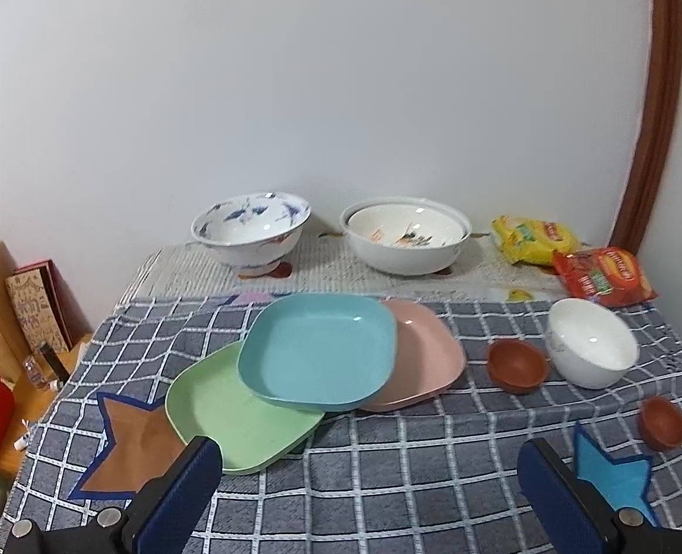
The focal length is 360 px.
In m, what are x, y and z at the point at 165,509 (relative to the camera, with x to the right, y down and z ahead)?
(-0.044, 0.053, 0.066)

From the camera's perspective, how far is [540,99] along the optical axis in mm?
531

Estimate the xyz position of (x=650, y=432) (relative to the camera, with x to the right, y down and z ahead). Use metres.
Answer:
(0.329, 0.150, 0.250)

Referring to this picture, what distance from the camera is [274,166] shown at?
59.1 centimetres

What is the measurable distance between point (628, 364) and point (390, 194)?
46.6 centimetres

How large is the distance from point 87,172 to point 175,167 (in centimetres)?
19.5

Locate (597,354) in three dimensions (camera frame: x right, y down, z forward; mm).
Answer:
(316, 84, 356)

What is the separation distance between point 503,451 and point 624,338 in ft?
0.731

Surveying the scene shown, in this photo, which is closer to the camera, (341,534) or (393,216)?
(341,534)

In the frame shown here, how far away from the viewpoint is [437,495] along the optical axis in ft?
0.817

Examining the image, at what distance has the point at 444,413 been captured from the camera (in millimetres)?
317

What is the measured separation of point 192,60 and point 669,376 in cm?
84.2

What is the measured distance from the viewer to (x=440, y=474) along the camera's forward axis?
26.6 cm

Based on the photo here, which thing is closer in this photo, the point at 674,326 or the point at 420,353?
the point at 420,353

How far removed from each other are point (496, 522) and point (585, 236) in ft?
2.263

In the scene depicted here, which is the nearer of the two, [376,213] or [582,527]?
[582,527]

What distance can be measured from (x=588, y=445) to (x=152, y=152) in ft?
2.489

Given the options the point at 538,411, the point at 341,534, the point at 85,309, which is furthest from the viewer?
the point at 85,309

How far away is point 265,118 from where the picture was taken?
1.801ft

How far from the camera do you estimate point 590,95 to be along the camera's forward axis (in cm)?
51.6

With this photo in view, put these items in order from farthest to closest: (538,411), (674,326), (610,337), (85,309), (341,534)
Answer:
(85,309) > (674,326) > (610,337) > (538,411) > (341,534)

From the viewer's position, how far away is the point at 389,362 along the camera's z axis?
303 mm

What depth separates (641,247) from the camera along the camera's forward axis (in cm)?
60.7
